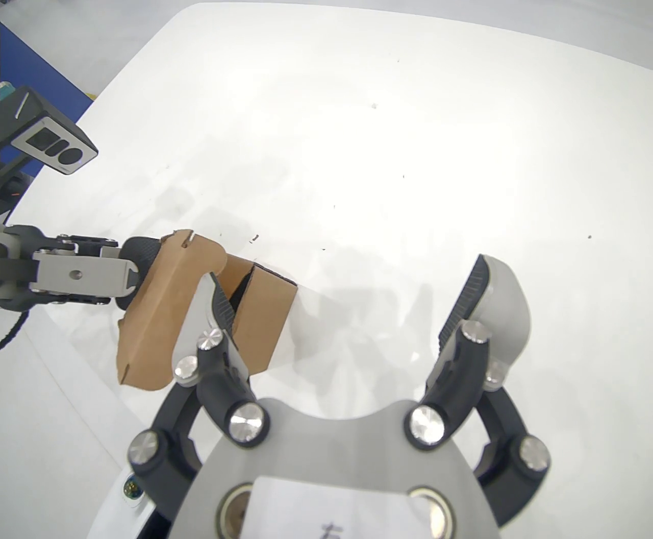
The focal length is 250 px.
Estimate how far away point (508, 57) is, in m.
0.27
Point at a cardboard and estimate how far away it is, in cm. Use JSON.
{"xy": [257, 315], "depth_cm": 18.6}
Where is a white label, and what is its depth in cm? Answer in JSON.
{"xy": [282, 508], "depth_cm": 4.3}
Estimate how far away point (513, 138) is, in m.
0.24
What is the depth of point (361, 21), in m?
0.34
